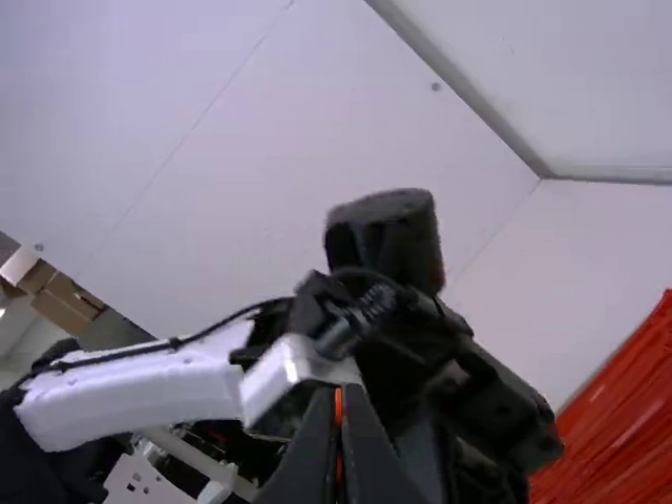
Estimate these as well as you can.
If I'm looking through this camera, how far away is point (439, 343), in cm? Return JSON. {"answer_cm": 19.4}
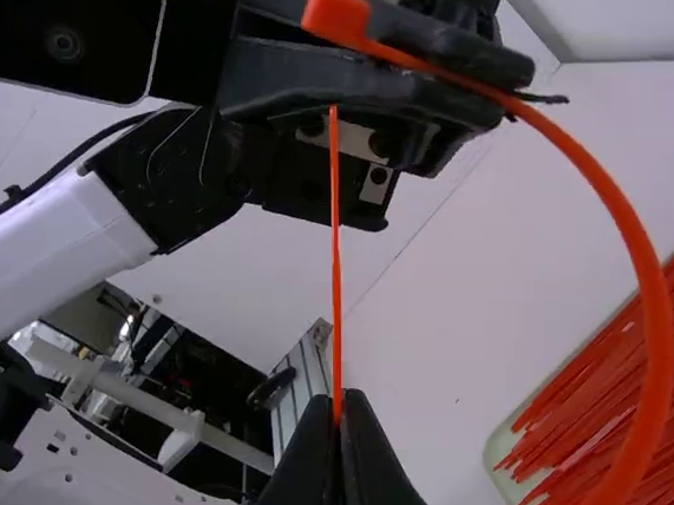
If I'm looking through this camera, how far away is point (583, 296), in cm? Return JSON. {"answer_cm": 48.5}
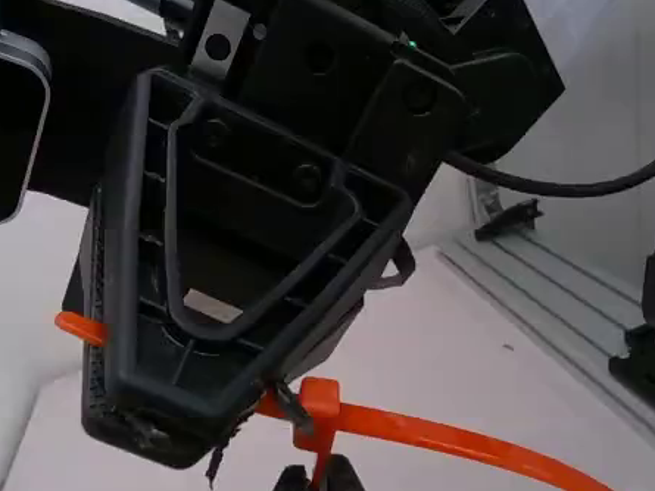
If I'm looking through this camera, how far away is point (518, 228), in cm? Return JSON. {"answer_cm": 88.0}
